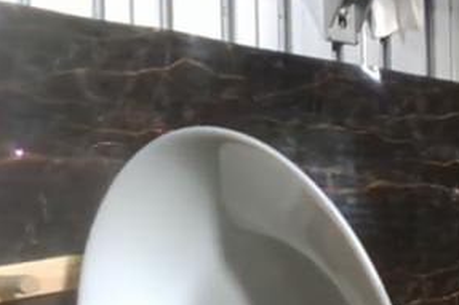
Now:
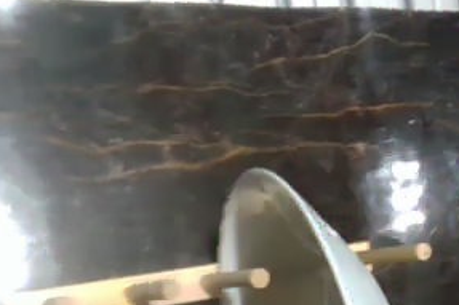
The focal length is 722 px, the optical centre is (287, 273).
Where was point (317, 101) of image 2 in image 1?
[115, 116]
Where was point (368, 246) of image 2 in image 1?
hidden
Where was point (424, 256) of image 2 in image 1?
hidden
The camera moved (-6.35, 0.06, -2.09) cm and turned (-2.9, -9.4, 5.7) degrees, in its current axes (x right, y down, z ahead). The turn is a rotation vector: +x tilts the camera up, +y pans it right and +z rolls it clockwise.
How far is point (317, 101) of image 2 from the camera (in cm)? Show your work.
Same point in image 1: (115, 116)
Lens distortion: small
Without the rotation = (115, 116) rotated by (2.9, 9.4, -5.7) degrees = (219, 94)
Shift in x = 219 − 317 = -98 px
Pixels from centre = 219 − 287 = -68 px
Depth = (focal length × move right − pixels from centre × move ahead) ÷ shift = (722 × (-6.35) − (-68) × (-2.09)) ÷ (-98) = (-4584.7 − 142.12) ÷ (-98) = -4726.82 ÷ (-98) = 48.2 cm
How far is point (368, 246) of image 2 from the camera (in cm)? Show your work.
Same point in image 1: hidden, so can't triangulate
Depth ≈ 49.4 cm
